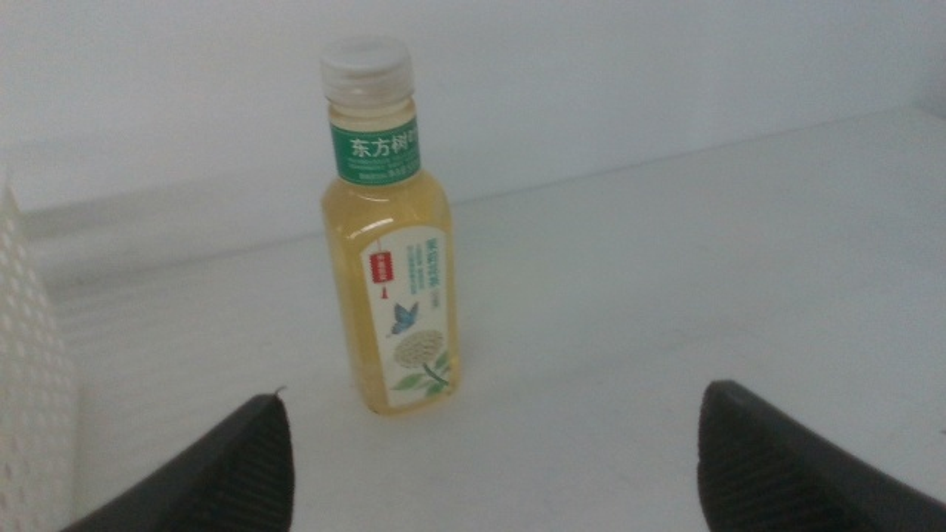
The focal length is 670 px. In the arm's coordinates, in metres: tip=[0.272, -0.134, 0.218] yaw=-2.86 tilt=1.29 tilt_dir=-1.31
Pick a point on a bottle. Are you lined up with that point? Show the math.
Bottle: pixel (386, 207)
Going straight down, the gripper lands: below the image
Gap right in the image ≈ -0.041 m
Gap up in the image ≈ 0.195 m
Image right, in the arm's axes = (cos(yaw), sin(yaw)) = (cos(-2.86), sin(-2.86)) = (-0.961, -0.278)
Image up, in the arm's axes = (-sin(yaw), cos(yaw)) = (0.278, -0.961)
Move = gap right × image right + gap up × image up = -0.041 × (-0.961, -0.278) + 0.195 × (0.278, -0.961) = (0.094, -0.176) m
Goal = tip + move = (0.272, -0.134) + (0.094, -0.176) = (0.366, -0.310) m
Distance to move = √(0.094² + (-0.176)²) = 0.200 m
Lined up (within 0.02 m)? 0.200 ≥ 0.02, so no
